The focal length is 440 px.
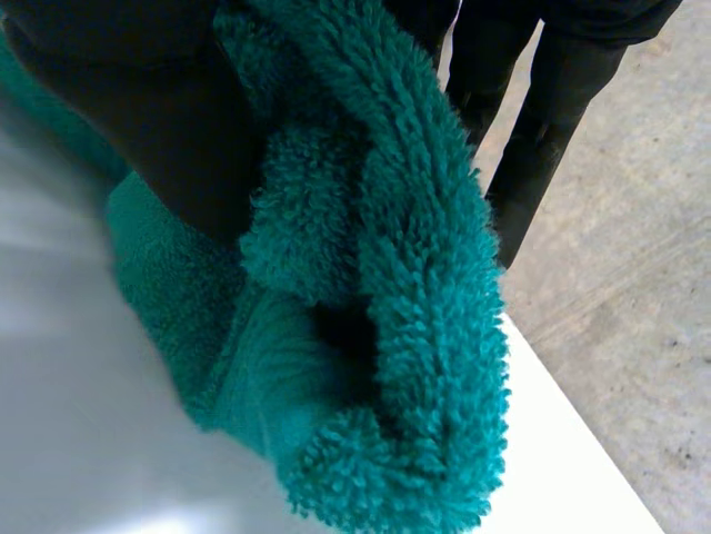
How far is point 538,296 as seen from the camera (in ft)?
2.182

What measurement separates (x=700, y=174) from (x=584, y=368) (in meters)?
0.303

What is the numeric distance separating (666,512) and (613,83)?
0.595m

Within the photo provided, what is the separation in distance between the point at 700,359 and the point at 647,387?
70 millimetres

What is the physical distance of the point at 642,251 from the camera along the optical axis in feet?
1.969

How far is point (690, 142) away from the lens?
23.41 inches

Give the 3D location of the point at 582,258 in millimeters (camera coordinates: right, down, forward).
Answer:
(340, -7, 641)

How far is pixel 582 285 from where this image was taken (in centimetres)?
63.3

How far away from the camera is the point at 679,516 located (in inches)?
20.58

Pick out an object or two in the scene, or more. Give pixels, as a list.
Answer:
- towel [389, 279]

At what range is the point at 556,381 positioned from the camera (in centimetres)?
62.7

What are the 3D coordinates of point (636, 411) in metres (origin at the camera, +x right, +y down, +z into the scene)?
(0.372, 0.193, 0.567)

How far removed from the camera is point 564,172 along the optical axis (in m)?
0.681

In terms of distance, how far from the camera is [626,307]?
598mm

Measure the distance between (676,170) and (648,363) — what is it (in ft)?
0.874
